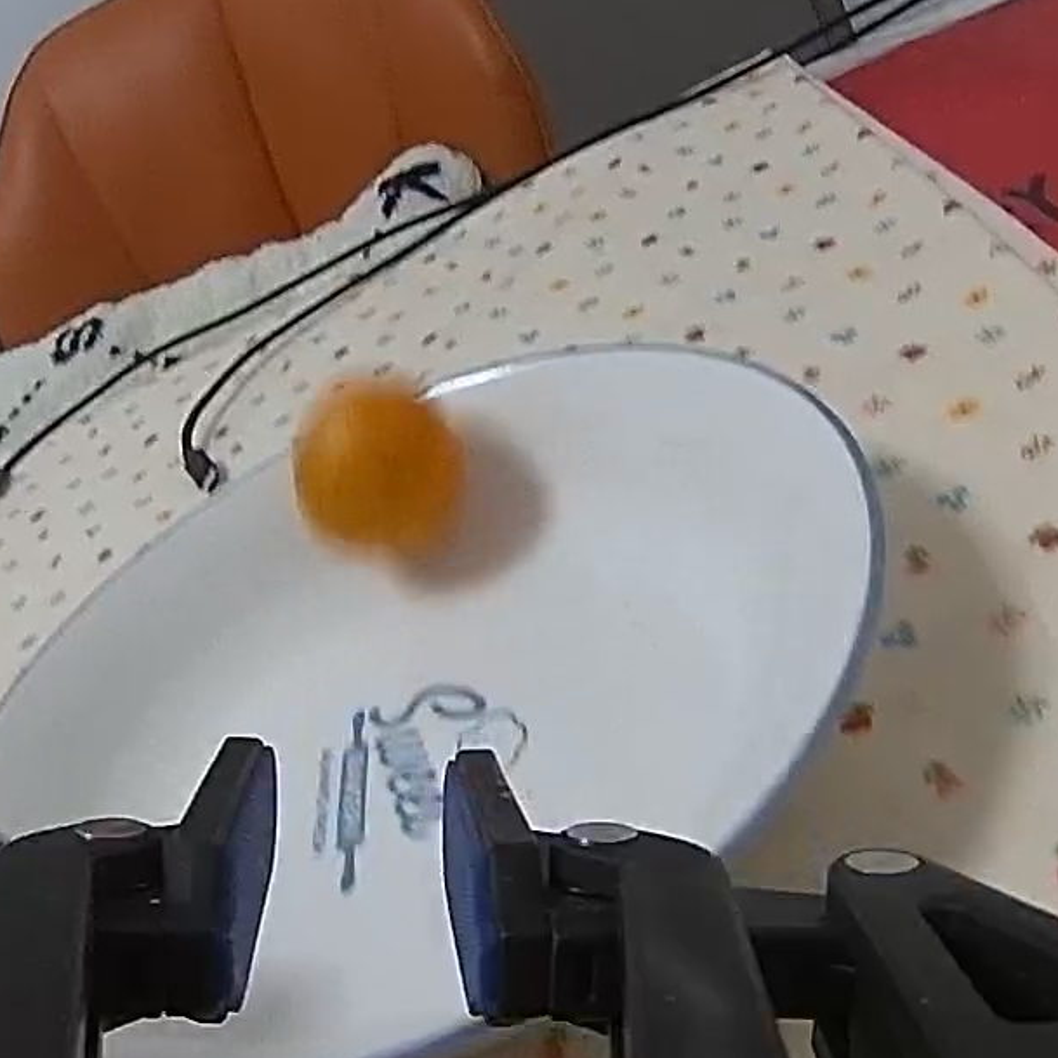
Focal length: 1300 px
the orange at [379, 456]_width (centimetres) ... 4
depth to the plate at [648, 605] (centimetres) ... 26
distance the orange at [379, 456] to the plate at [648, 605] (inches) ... 3
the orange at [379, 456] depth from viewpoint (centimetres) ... 30
